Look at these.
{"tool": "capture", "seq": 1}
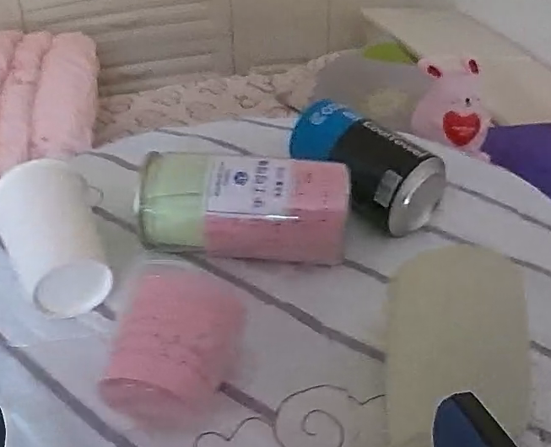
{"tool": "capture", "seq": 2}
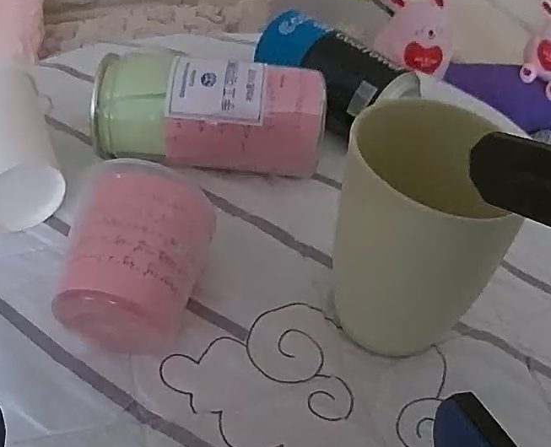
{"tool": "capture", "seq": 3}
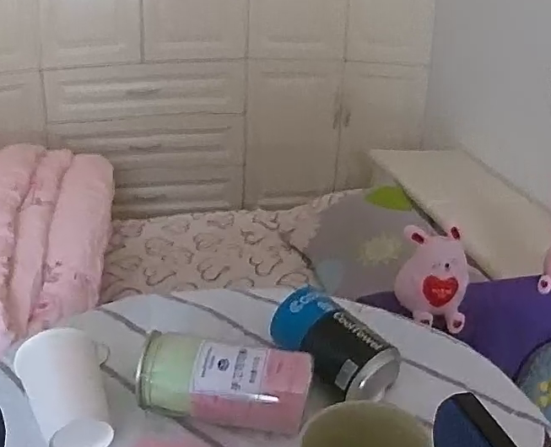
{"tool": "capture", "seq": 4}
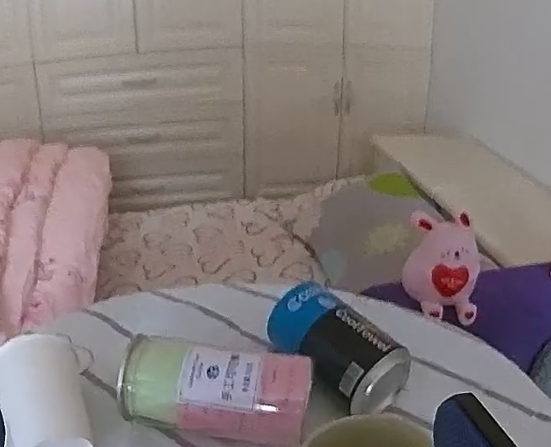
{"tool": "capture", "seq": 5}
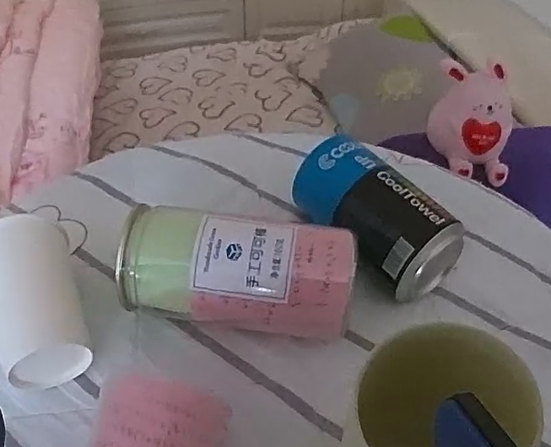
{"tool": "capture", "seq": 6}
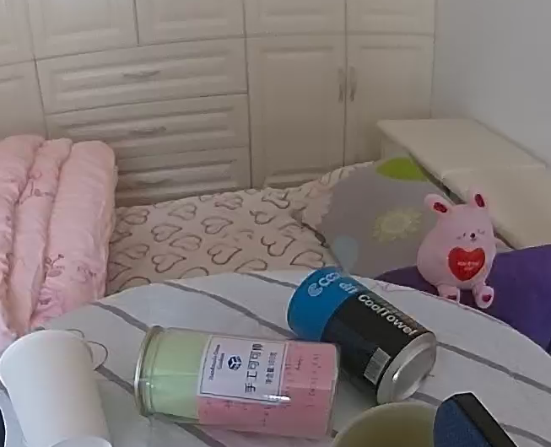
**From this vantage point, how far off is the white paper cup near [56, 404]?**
29.1 centimetres.

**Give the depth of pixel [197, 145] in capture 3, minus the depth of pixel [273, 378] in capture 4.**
169.6 centimetres.

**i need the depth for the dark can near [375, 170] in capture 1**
34.7 centimetres.

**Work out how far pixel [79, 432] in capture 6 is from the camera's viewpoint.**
28.1 centimetres.

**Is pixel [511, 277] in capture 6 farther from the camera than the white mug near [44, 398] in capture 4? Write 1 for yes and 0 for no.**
1

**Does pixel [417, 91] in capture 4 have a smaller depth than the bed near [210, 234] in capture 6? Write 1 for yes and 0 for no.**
0

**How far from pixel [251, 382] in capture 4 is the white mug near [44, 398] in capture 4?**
13.9 centimetres.

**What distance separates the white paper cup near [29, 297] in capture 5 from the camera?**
25.7 centimetres.

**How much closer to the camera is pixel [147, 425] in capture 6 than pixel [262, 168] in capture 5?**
7.9 centimetres.

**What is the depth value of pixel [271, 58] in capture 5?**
142.2 centimetres.

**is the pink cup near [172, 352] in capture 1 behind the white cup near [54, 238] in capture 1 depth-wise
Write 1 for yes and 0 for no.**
0

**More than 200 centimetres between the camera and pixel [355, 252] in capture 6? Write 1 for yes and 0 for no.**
0

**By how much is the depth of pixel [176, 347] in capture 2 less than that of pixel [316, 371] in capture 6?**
8.6 centimetres.

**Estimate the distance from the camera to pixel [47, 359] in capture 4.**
33.0 centimetres.

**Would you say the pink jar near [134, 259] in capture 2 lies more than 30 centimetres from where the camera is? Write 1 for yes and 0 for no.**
0

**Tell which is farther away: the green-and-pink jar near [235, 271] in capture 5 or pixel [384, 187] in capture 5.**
Pixel [384, 187] in capture 5.

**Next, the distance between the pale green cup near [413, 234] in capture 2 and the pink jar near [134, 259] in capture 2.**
10.7 centimetres.

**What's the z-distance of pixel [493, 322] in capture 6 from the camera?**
44.7 centimetres.

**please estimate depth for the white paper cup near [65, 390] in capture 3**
34.2 centimetres.

